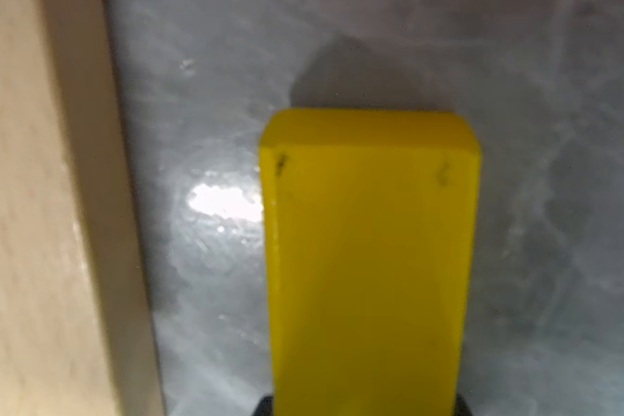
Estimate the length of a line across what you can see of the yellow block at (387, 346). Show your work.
Real span ≈ 2.9 cm
Endpoints: (271, 346), (460, 346)
Span in the image = 460 - 271 = 189 px
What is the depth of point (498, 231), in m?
0.08
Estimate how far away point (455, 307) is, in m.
0.07
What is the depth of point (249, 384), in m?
0.10
